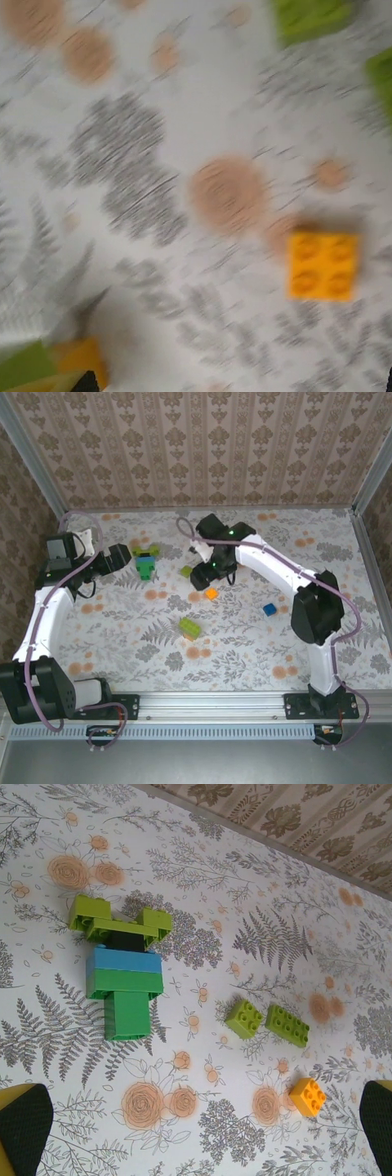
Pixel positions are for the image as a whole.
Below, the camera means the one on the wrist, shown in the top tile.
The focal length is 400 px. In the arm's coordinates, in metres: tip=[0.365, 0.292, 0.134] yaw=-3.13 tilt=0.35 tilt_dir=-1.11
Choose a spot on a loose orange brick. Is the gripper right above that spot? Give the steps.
Loose orange brick: pixel (322, 264)
Where the gripper would land: (275, 275)
Offset right in the image: about 0.023 m
Offset up in the image: about 0.011 m
Image right, in the arm's axes = (cos(yaw), sin(yaw)) = (cos(-3.13), sin(-3.13)) = (-1.000, -0.012)
Image up, in the arm's axes = (-sin(yaw), cos(yaw)) = (0.012, -1.000)
Move = offset right * image right + offset up * image up = 0.023 * (-1.000, -0.012) + 0.011 * (0.012, -1.000) = (-0.023, -0.011) m
Target = tip + move = (0.365, 0.292) + (-0.023, -0.011) = (0.342, 0.281) m
Distance to move = sqrt((-0.023)^2 + (-0.011)^2) = 0.025 m
Lined up (within 0.02 m)? 0.025 >= 0.02, so no
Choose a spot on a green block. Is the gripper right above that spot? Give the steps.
Green block: pixel (8, 371)
Where the gripper would land: (275, 275)
Offset right in the image: about -0.111 m
Offset up in the image: about -0.031 m
Image right, in the arm's axes = (cos(yaw), sin(yaw)) = (cos(-3.13), sin(-3.13)) = (-1.000, -0.012)
Image up, in the arm's axes = (-sin(yaw), cos(yaw)) = (0.012, -1.000)
Move = offset right * image right + offset up * image up = -0.111 * (-1.000, -0.012) + (-0.031) * (0.012, -1.000) = (0.111, 0.032) m
Target = tip + move = (0.365, 0.292) + (0.111, 0.032) = (0.476, 0.324) m
Distance to move = sqrt(0.111^2 + 0.032^2) = 0.116 m
Lined up (within 0.02 m)? 0.116 >= 0.02, so no
